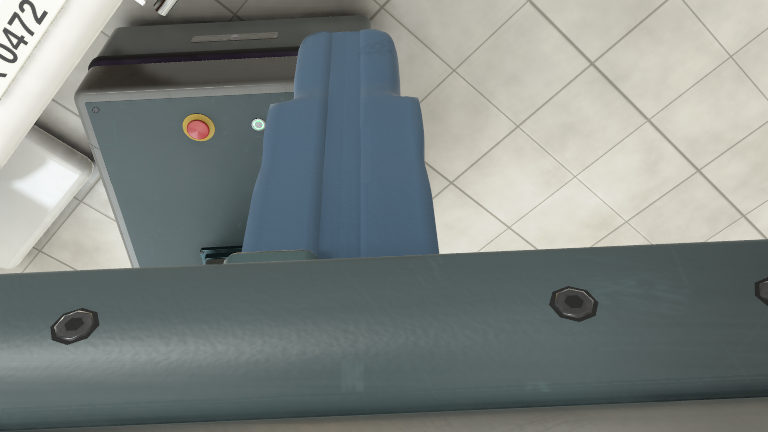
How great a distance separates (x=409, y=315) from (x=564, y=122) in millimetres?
1388

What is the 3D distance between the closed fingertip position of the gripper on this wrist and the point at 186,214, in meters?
1.074

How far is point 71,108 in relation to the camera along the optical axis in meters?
1.351

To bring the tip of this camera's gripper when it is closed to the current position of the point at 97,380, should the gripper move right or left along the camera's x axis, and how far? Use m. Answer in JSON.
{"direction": "left", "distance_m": 0.019}

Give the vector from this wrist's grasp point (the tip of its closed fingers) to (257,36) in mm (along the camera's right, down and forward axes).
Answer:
(-197, -258, 1004)

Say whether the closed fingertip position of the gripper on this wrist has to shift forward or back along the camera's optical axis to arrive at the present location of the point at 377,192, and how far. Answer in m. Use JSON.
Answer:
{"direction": "back", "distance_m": 0.052}

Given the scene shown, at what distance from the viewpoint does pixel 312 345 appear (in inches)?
2.75

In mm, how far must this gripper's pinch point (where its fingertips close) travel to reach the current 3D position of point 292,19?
1105

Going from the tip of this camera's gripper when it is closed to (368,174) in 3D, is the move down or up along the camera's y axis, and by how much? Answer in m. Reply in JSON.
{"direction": "down", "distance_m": 0.026}

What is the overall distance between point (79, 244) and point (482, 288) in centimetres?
162.5

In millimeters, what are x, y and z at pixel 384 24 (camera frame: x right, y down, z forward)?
(1, -336, 1266)

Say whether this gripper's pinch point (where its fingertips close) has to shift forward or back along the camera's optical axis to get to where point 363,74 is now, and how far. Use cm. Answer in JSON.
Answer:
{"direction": "back", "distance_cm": 2.3}

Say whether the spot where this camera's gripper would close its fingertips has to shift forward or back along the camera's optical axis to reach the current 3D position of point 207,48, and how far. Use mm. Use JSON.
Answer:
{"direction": "forward", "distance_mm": 977}

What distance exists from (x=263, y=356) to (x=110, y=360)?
0.048 ft

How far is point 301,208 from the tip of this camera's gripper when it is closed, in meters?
0.063

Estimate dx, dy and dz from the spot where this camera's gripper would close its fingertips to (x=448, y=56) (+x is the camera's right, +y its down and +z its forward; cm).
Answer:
(12.5, -25.7, 114.7)

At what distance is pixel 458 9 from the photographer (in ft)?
4.112

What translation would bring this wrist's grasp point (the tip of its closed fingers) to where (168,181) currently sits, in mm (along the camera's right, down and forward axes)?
(-334, -23, 984)

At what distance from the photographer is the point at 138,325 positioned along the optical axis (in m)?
0.073

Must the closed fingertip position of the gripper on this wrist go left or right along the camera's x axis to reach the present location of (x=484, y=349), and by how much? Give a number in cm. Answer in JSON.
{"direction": "right", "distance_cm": 1.7}
